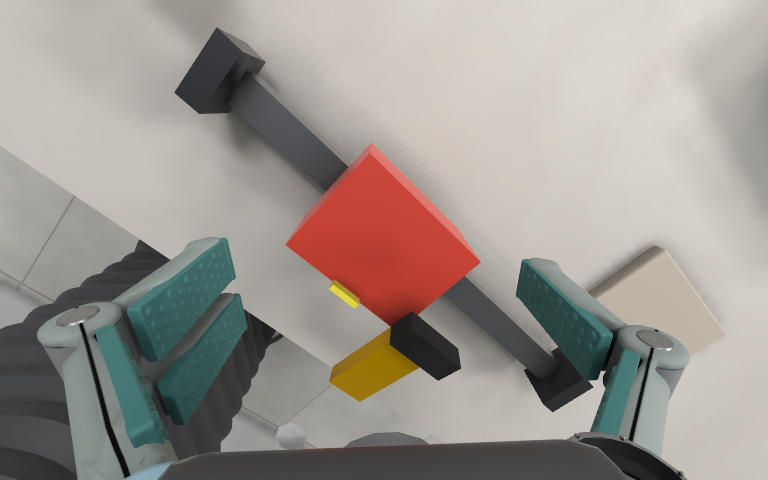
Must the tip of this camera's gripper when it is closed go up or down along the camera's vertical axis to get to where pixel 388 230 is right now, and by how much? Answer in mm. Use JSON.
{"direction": "up", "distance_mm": 23}

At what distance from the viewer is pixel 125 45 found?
0.701 feet

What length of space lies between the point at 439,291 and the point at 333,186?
0.094 metres

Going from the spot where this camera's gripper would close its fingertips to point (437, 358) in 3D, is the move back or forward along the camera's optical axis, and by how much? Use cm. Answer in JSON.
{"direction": "forward", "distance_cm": 3.8}

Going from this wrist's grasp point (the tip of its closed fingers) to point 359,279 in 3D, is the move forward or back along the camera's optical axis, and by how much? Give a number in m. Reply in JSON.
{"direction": "forward", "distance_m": 0.051}

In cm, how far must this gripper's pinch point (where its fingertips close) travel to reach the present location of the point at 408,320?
4.8

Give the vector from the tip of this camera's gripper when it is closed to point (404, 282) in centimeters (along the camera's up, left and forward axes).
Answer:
(-0.8, -1.4, 5.3)

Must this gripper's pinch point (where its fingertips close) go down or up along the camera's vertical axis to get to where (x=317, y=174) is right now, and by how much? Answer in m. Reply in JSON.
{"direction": "up", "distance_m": 0.064}

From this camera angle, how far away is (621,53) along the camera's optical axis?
0.733 ft

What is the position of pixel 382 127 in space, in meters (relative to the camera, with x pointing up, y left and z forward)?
(0.088, 0.001, 0.239)

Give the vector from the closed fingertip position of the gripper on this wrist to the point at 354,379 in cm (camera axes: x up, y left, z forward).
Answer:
(-7.4, 1.7, 6.9)

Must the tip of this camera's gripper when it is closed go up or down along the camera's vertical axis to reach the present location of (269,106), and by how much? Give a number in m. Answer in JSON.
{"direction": "up", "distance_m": 0.104}

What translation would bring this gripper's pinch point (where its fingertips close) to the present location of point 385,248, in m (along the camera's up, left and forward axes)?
(0.013, -0.003, 0.044)

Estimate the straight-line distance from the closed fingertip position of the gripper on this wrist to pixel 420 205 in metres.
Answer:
0.054

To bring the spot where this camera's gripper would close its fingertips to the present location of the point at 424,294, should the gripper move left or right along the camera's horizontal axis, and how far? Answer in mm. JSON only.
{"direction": "right", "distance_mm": 27}

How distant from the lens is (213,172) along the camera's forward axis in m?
0.249

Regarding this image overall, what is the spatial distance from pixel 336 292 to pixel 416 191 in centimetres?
8.0

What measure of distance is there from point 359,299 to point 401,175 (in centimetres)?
8.3

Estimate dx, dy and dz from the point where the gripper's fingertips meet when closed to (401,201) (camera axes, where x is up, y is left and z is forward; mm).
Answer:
(38, -11, 33)

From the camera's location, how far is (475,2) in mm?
209
